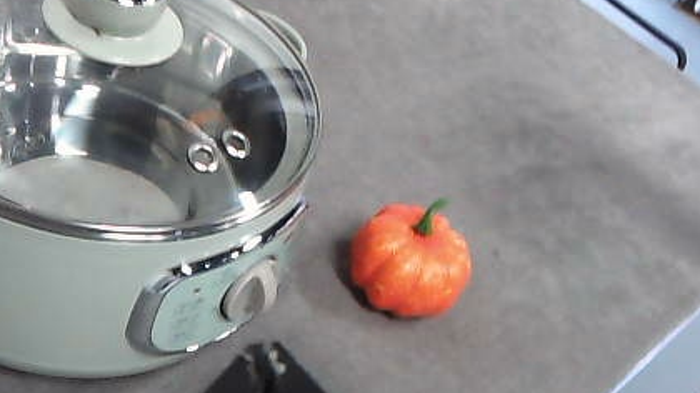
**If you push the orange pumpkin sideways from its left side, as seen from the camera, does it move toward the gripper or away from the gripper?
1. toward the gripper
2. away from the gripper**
2

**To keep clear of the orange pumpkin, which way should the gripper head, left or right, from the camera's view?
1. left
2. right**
1

